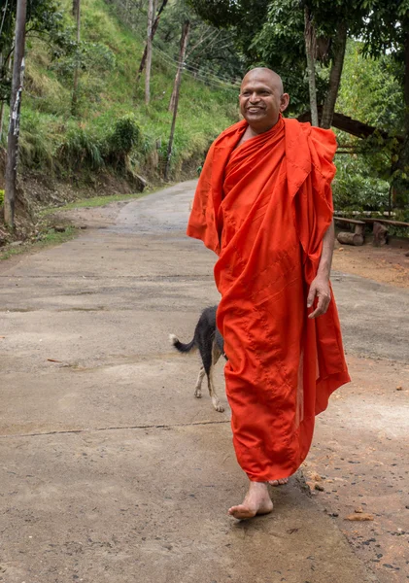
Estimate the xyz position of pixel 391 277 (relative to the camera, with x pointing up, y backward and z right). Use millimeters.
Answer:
(231, -11867, 3080)

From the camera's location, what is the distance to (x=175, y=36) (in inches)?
2260

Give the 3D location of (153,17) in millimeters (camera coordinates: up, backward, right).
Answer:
(18525, -48938, -3422)

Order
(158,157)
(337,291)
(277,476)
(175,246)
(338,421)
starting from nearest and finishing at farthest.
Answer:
(277,476) < (338,421) < (337,291) < (175,246) < (158,157)

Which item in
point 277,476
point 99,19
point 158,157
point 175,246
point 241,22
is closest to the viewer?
point 277,476

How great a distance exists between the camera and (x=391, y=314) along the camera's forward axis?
8352 mm

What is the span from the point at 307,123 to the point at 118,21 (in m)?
57.8

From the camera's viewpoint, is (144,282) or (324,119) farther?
(324,119)

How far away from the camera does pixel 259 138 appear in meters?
3.55

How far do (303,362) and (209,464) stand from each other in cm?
85

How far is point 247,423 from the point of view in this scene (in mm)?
3277

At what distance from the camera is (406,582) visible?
9.02ft

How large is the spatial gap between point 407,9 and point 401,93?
8925mm

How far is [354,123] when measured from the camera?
688 inches

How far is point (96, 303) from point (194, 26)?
4662 centimetres

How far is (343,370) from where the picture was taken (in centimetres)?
349

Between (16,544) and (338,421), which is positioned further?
(338,421)

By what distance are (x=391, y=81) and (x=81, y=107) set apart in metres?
16.1

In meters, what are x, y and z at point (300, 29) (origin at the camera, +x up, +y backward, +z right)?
(5.68, -15.66, 2.09)

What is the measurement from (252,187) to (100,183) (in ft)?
89.4

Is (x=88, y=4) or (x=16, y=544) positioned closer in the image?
(x=16, y=544)

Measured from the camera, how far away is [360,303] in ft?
29.3

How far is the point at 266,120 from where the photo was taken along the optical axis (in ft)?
11.6
